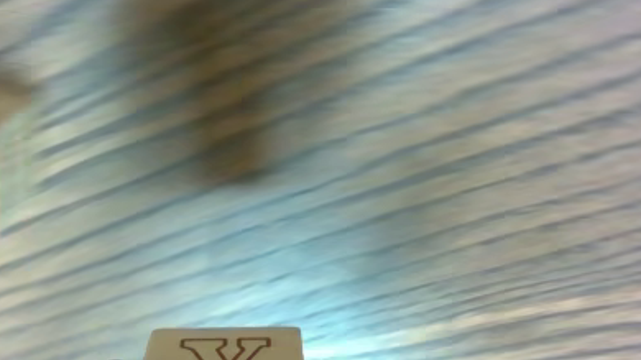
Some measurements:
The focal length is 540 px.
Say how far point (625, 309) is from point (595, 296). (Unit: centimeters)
1 centimeter

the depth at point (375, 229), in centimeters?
15 centimeters

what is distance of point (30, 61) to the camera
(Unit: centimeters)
12 centimeters

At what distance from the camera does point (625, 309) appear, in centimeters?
17 centimeters

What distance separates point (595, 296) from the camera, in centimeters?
17 centimeters

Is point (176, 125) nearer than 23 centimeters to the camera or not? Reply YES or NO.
YES

